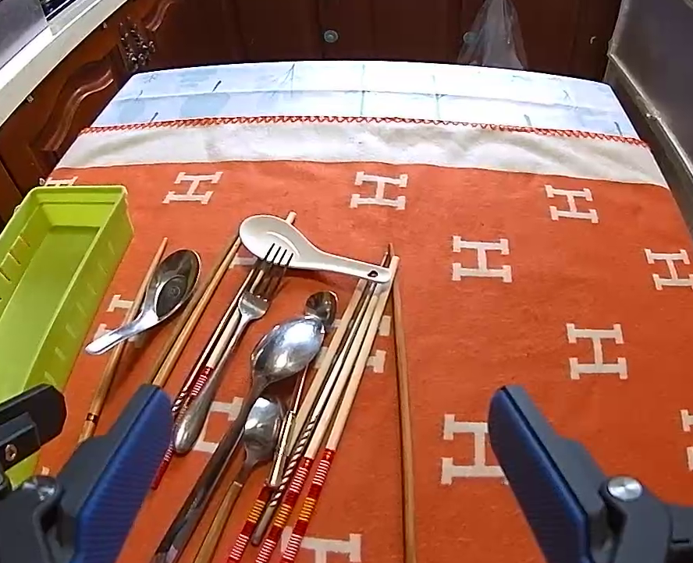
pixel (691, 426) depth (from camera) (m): 0.26
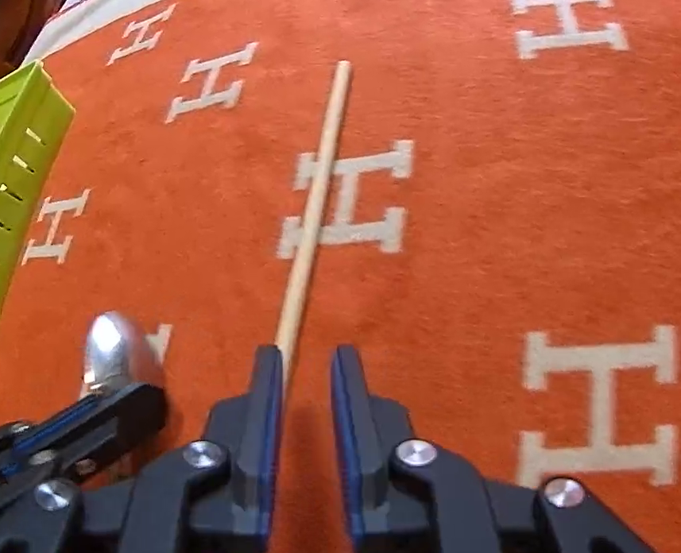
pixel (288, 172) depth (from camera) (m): 0.18
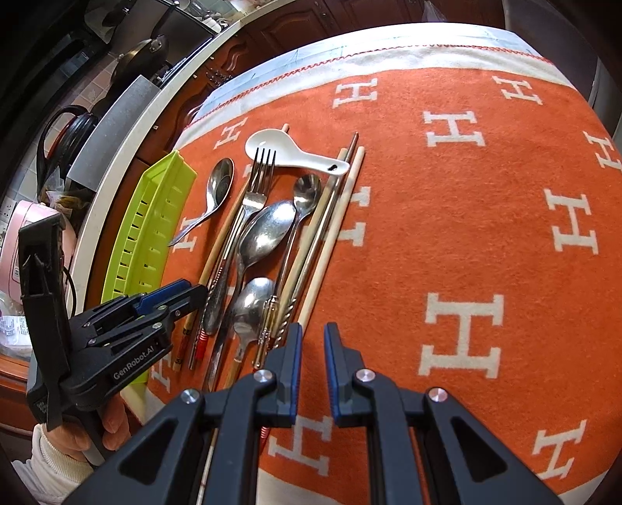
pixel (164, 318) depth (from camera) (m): 0.14
